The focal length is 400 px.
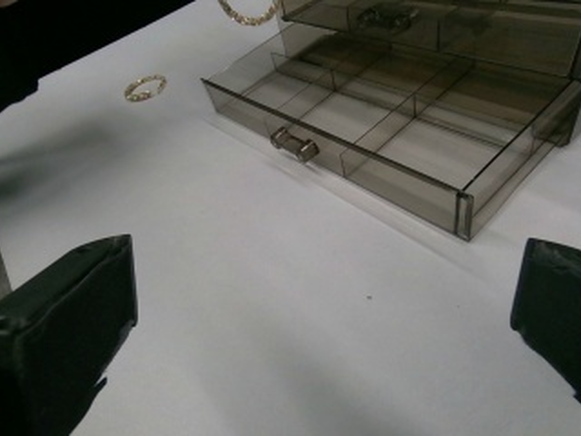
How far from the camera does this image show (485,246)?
7.16 inches

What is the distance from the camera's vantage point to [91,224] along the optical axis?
0.265 metres

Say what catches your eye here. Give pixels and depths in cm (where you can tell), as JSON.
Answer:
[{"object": "small gold ring", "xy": [144, 88]}, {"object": "drawer knob", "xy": [293, 142], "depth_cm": 24.1}, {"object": "bracelet", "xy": [249, 9]}]

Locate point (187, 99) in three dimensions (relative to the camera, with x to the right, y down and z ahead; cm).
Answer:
(-9.2, -10.6, 35.0)

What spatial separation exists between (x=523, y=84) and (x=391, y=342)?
0.186m

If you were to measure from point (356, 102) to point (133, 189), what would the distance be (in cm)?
17.1

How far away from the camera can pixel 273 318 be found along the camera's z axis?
0.184 meters

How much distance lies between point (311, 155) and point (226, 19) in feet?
1.007

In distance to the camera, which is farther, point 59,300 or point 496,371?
point 496,371

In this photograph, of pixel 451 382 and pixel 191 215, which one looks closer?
pixel 451 382

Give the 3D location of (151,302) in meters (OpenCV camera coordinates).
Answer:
(-0.074, 0.045, 0.208)

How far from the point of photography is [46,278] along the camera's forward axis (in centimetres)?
6.8

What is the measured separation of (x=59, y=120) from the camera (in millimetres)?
390

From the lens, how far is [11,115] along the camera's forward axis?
17.05 inches

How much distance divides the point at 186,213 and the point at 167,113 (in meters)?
0.134

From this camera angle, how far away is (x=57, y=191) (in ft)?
0.992

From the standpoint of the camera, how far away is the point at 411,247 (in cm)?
19.1

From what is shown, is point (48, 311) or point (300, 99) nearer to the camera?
point (48, 311)
